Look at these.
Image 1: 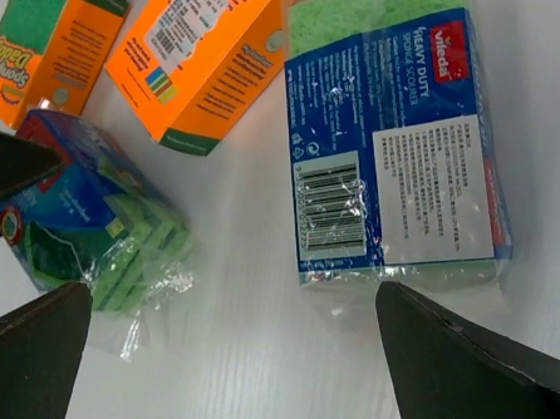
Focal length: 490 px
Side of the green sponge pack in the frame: left.
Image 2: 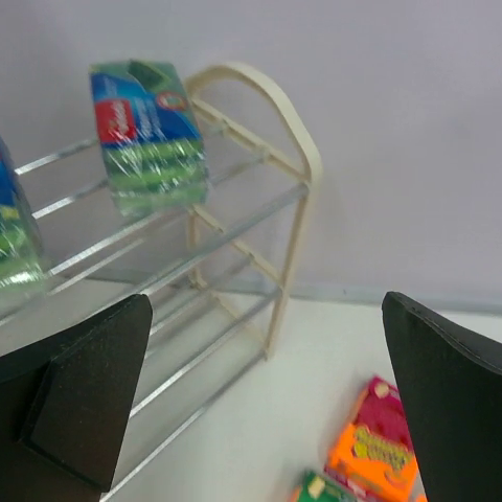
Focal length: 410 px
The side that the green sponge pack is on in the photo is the left.
